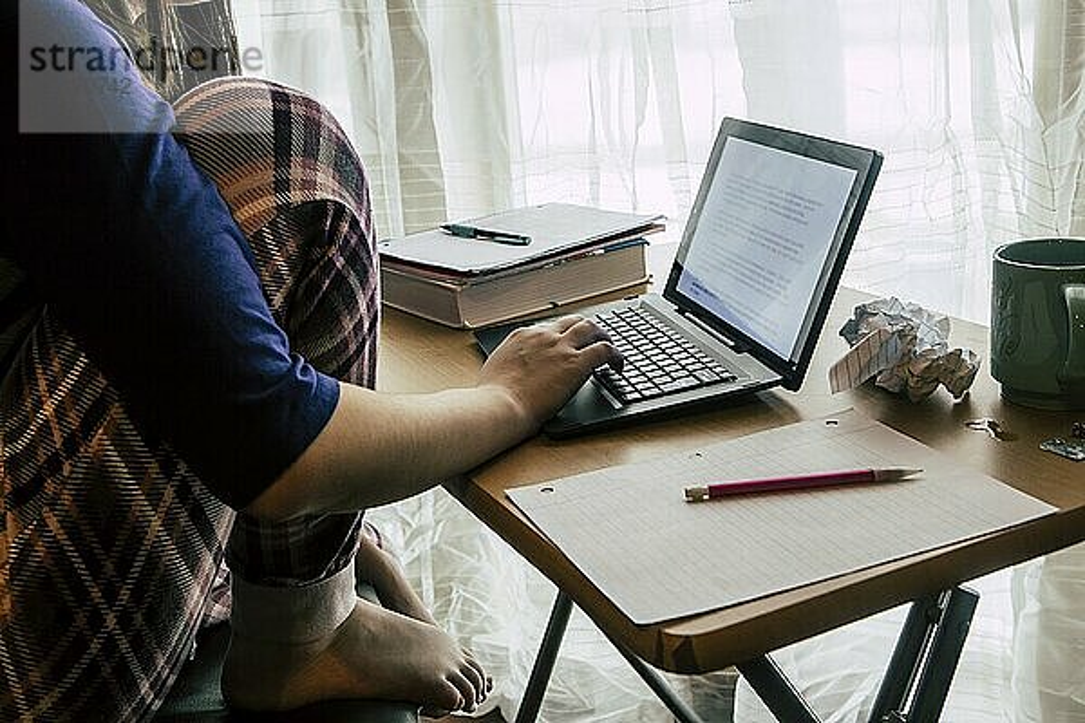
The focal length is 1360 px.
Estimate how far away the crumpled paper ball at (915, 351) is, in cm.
97.5
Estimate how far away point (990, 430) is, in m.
0.916
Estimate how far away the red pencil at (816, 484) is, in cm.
83.6
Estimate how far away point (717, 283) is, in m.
1.058
